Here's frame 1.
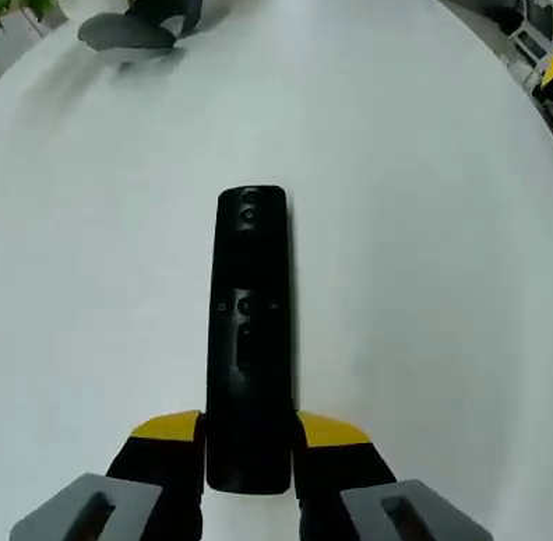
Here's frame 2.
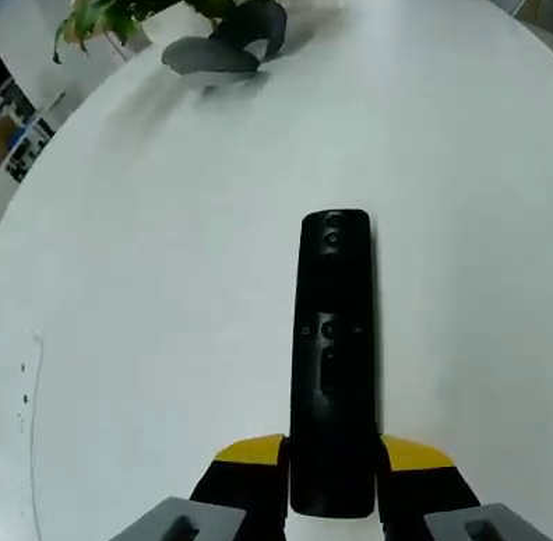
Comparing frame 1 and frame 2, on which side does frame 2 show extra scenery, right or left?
Left
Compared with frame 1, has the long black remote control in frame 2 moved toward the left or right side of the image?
Right
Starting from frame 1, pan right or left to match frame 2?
Left
